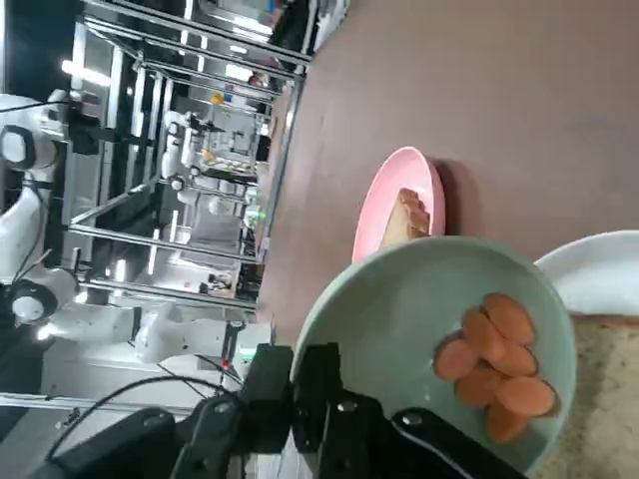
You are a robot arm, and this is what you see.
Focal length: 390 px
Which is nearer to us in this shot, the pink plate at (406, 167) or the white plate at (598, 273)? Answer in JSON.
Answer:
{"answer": "white plate"}
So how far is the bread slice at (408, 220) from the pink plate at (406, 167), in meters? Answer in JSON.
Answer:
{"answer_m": 0.096}
